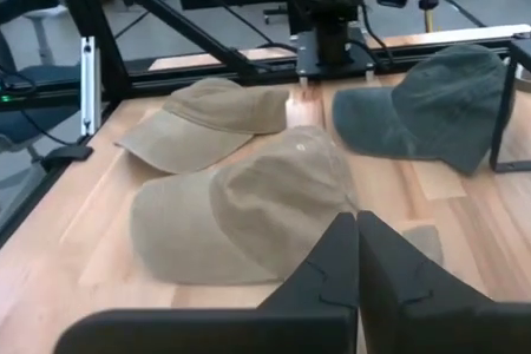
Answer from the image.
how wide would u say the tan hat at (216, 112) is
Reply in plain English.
From the image, the width of the tan hat at (216, 112) is estimated at 10.2 cm.
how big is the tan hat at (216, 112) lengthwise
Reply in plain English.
The length of the tan hat at (216, 112) is about 18.3 cm.
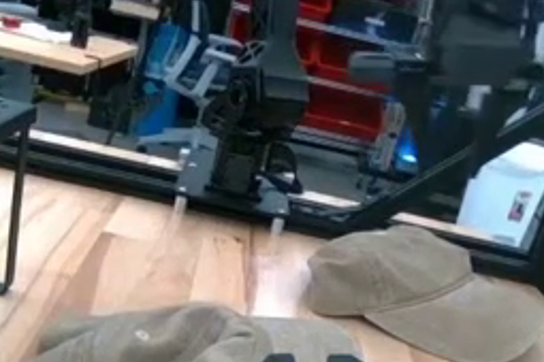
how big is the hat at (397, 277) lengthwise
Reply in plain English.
The length of the hat at (397, 277) is about 19.8 cm.
